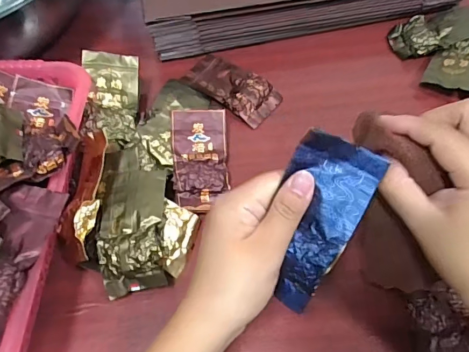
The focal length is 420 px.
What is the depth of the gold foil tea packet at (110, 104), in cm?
43.3
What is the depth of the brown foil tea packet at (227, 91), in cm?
48.4
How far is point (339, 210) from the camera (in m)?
0.256
